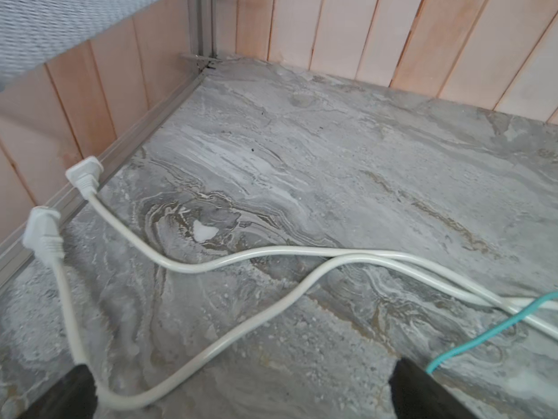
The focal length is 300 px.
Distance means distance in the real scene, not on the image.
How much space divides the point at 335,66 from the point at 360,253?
330 millimetres

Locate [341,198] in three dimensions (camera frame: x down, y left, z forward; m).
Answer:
(-0.009, -0.054, 0.281)

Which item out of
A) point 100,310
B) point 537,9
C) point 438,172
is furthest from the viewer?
point 537,9

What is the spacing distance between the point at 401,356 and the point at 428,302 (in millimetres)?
46

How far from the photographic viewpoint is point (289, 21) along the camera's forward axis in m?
0.444

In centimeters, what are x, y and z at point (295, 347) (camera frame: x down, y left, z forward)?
(7.9, -0.9, 19.2)

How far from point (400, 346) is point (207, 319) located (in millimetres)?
123

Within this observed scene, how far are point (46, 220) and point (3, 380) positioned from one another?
93mm

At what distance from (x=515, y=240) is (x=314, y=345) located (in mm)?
196

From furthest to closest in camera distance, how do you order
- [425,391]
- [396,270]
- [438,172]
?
[438,172], [396,270], [425,391]

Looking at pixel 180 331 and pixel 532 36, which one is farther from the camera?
pixel 532 36

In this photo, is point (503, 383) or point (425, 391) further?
point (503, 383)

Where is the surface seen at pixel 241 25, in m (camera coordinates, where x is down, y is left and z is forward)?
(-0.268, 0.061, 0.463)

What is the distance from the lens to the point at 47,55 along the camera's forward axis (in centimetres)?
11.5

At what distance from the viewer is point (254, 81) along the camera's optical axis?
0.402m

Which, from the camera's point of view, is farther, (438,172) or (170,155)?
(438,172)

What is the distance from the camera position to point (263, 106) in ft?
1.198

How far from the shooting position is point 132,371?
168 mm

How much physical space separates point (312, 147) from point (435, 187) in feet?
0.396

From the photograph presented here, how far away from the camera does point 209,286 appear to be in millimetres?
208

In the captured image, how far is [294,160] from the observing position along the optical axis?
0.307m

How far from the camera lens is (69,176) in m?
0.255

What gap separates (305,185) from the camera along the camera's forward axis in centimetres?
28.6
